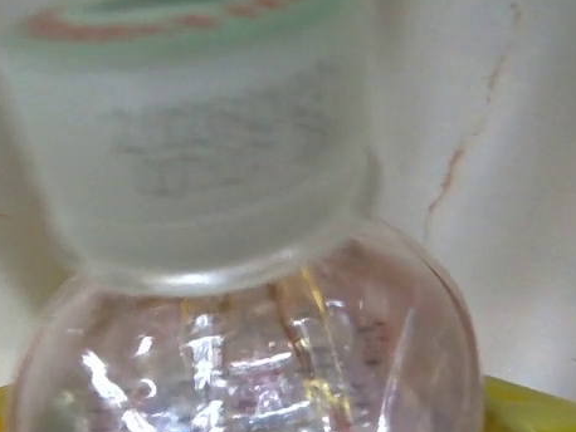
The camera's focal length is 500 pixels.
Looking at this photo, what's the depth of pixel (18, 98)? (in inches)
roughly 2.6 inches

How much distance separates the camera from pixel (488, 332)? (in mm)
roughly 113 millimetres

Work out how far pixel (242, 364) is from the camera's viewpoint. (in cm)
roughly 6.6 centimetres

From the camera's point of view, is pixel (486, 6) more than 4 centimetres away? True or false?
true

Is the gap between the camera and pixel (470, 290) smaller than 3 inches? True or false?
false

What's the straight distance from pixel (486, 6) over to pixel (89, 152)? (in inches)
roughly 2.3 inches

